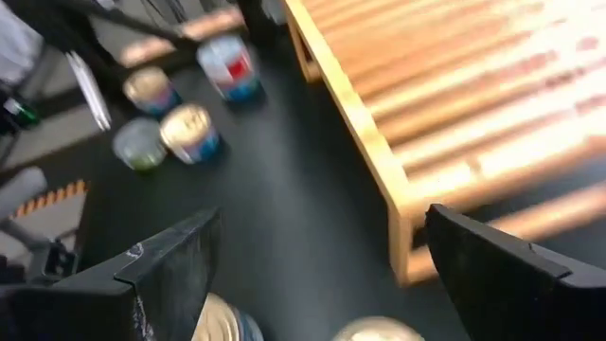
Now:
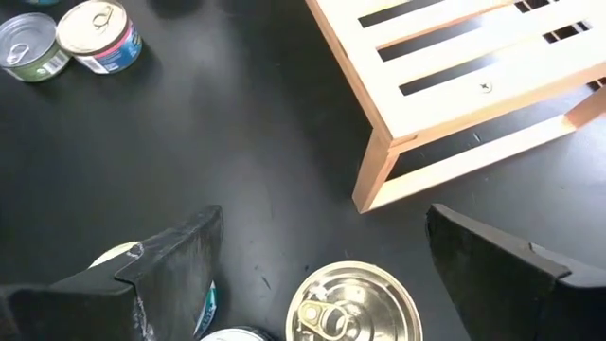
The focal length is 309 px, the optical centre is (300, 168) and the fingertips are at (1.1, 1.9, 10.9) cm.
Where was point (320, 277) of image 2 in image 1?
[351, 328]
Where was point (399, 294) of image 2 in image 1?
out of view
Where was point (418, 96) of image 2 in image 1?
[418, 173]
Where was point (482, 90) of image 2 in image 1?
[473, 169]
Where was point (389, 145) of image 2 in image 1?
[397, 217]
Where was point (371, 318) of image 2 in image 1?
out of view
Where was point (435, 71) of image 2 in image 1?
[433, 155]
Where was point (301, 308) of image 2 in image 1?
out of view
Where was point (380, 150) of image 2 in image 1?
[395, 221]
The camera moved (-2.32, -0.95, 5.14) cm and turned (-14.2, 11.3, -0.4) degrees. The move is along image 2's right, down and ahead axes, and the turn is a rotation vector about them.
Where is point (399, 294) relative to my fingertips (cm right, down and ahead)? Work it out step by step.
Same point in image 1: out of view, so can't triangulate
Estimated depth ≈ 19.5 cm
Right of the camera = (x - centre x) * depth / focal length = (399 - 300) * 19.5 / 309 = 6.2 cm
Down from the camera = (y - centre y) * depth / focal length = (294 - 168) * 19.5 / 309 = 8.0 cm
Offset = (right, down, depth) - fingertips = (6.2, 8.0, 19.5) - (1.1, 1.9, 10.9) = (5.1, 6.1, 8.6) cm
Is that point where the fingertips would close? no
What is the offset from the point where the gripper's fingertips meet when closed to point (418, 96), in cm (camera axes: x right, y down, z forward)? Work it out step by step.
Same point in image 1: (418, 173)
Lens distortion: small
With the camera's turn undone = (418, 173) rotated by (14.2, -11.3, 0.4) degrees = (354, 97)
Shift in x = 354 - 418 = -64 px
Pixels from centre = 354 - 300 = 54 px
Depth = (focal length * move right - pixels from centre * move ahead) / shift = (309 * (-2.32) - 54 * 5.14) / (-64) = (-716.88 - 277.56) / (-64) = -994.44 / (-64) = 15.5 cm
Right of the camera = (x - centre x) * depth / focal length = (418 - 300) * 15.5 / 309 = 5.9 cm
Down from the camera = (y - centre y) * depth / focal length = (96 - 168) * 15.5 / 309 = -3.6 cm
Offset = (right, down, depth) - fingertips = (5.9, -3.6, 15.5) - (1.1, 1.9, 10.9) = (4.8, -5.5, 4.6) cm
Is that point where the fingertips would close? no
